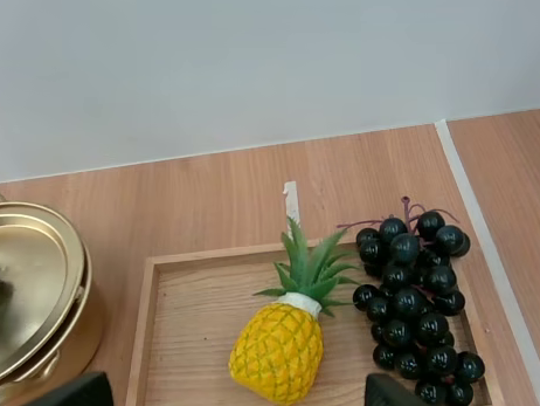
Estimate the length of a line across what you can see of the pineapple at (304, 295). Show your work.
Physical span: about 12.4 cm
Opposite edges: (261, 395), (329, 237)
Apparent span = sqrt((329 - 261)^2 + (395 - 237)^2) = 172 px
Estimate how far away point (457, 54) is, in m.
0.416
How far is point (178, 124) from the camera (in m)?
0.462
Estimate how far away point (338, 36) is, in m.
0.395
